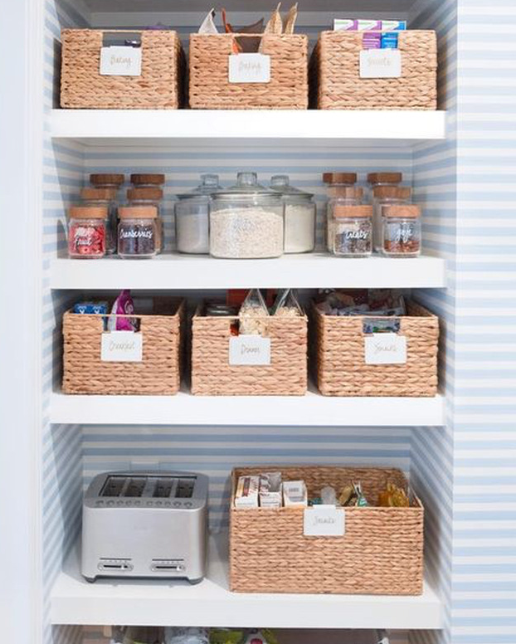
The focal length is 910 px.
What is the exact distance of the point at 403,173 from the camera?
7.43 feet

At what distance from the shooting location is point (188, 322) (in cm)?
224

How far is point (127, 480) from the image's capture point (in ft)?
7.25

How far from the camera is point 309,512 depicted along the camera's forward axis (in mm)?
1933

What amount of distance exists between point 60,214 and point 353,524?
93 cm

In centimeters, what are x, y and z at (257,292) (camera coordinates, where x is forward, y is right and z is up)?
(202, 0, 7)

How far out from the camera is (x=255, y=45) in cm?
193

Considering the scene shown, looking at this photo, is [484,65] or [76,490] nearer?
[484,65]

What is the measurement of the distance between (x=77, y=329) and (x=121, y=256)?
0.18 meters

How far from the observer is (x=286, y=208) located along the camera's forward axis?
2.06 m

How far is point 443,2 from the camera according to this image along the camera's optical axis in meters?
1.94

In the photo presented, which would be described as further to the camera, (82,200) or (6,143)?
(82,200)

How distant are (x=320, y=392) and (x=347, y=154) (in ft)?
2.07

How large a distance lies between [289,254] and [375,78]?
1.44 ft

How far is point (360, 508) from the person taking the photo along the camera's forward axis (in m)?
1.94

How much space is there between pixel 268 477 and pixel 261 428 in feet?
0.60

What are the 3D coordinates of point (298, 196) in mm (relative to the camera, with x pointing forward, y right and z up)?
(2053, 91, 285)

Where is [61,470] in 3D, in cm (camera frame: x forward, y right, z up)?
(209, -45, -34)

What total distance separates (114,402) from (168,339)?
0.58 ft

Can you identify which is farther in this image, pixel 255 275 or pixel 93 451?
pixel 93 451

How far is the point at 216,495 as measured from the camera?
7.68 ft
